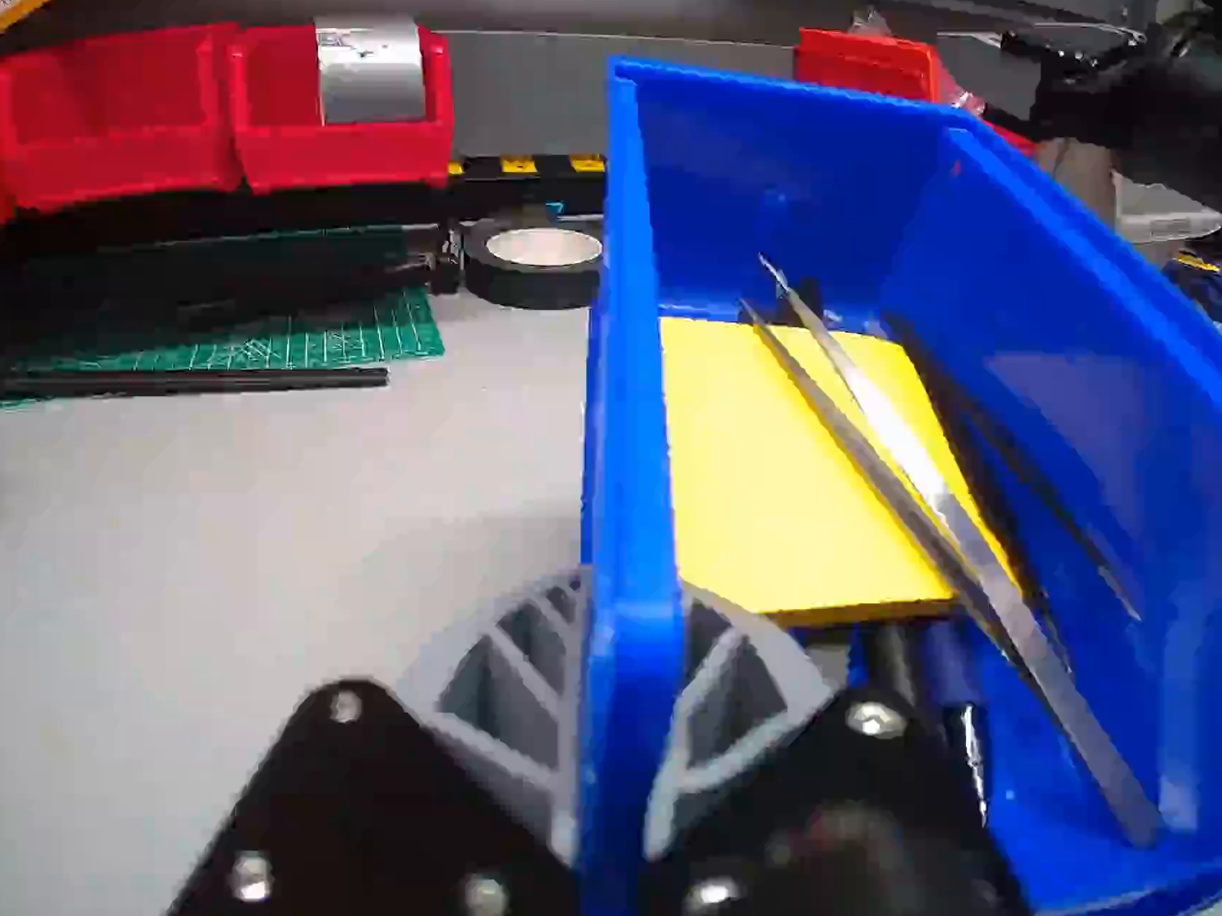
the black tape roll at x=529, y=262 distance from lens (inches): 18
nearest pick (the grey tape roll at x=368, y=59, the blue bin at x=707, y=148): blue bin
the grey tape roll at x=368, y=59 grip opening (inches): 2
